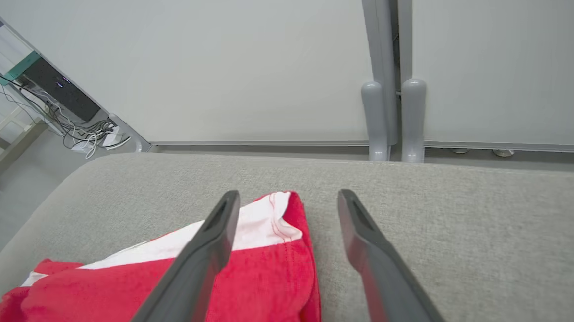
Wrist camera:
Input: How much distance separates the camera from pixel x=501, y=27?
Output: roughly 0.328 metres
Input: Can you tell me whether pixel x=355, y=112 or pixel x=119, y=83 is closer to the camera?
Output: pixel x=355, y=112
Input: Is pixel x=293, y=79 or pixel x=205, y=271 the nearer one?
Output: pixel x=205, y=271
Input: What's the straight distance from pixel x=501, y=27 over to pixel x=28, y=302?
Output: roughly 0.612 metres
